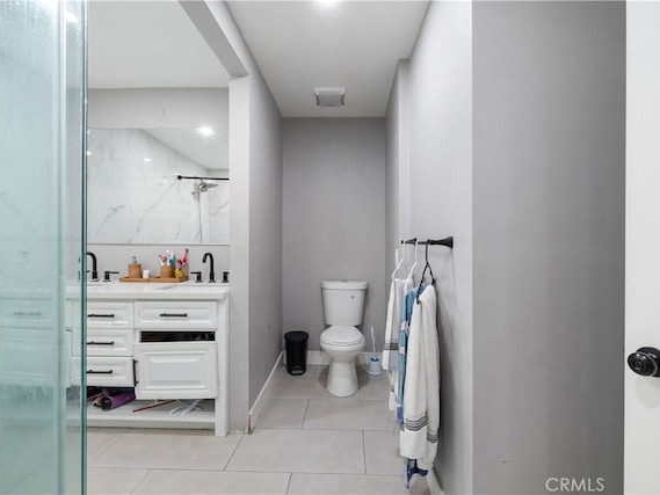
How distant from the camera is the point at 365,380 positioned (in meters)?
2.87

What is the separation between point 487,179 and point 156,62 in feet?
7.77

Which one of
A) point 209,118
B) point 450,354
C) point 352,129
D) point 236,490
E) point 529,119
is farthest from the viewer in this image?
point 352,129

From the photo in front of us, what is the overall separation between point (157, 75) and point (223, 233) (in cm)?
125

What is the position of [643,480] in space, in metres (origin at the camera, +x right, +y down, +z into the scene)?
(0.73, 0.54, 0.76)

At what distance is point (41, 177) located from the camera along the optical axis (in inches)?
25.9

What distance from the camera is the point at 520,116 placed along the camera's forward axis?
1085 mm

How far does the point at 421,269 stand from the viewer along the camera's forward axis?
1879mm

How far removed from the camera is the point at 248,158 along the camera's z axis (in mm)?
2118

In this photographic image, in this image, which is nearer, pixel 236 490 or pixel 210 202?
pixel 236 490

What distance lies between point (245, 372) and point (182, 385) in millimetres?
366

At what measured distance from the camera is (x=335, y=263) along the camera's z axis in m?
3.32

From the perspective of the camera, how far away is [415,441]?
52.3 inches

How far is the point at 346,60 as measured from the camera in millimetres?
2287

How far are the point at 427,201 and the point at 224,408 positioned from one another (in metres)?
1.71

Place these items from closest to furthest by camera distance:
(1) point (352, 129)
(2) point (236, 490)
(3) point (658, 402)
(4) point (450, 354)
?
(3) point (658, 402)
(4) point (450, 354)
(2) point (236, 490)
(1) point (352, 129)

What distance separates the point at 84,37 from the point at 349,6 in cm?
145

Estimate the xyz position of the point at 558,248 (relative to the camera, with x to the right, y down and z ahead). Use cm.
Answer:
(76, 0, 109)

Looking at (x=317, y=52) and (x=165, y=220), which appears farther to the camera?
(x=165, y=220)

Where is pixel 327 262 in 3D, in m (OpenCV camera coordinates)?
(-0.02, 0.15, 3.32)

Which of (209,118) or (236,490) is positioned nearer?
(236,490)

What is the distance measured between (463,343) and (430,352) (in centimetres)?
21

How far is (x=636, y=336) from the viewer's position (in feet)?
2.52
